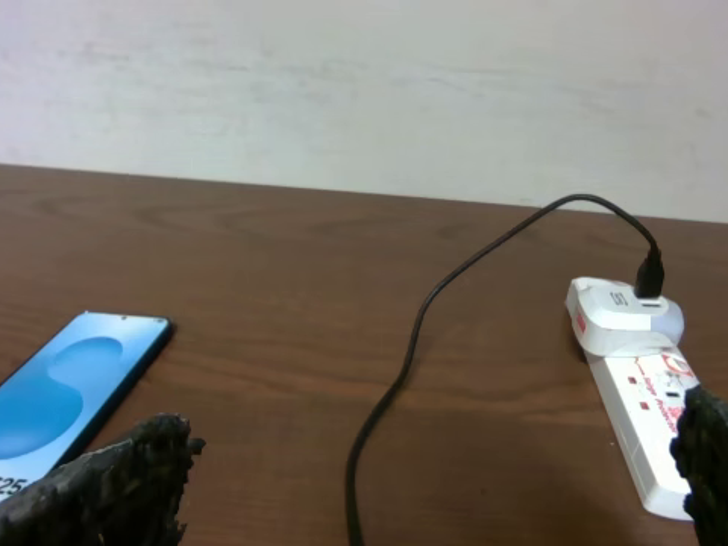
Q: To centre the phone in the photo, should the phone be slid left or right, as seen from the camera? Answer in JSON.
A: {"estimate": "right"}
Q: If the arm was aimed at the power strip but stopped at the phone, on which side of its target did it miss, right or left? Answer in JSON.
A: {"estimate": "left"}
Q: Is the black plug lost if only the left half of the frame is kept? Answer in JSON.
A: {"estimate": "yes"}
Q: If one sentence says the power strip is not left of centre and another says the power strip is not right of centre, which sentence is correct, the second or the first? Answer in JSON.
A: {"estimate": "the first"}
